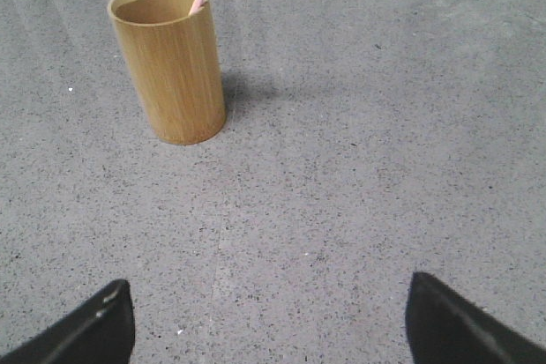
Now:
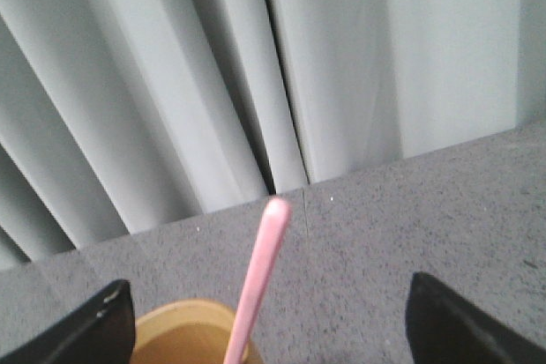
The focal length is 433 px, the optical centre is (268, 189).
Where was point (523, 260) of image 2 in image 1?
[375, 44]
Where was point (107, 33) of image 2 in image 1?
out of view
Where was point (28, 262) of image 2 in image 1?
out of view
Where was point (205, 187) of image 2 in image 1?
out of view
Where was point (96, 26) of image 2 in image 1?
out of view
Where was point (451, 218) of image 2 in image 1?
[345, 16]
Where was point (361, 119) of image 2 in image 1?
out of view
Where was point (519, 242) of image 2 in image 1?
[378, 36]
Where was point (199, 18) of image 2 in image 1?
out of view
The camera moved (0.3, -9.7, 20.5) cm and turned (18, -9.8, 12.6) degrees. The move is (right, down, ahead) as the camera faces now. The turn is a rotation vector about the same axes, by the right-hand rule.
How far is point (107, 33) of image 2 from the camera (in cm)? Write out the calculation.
Match in image 1: out of view, so can't triangulate
Depth by eye: about 46.6 cm
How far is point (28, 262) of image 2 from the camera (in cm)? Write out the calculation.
Match in image 1: out of view, so can't triangulate
Depth by eye: about 59.0 cm
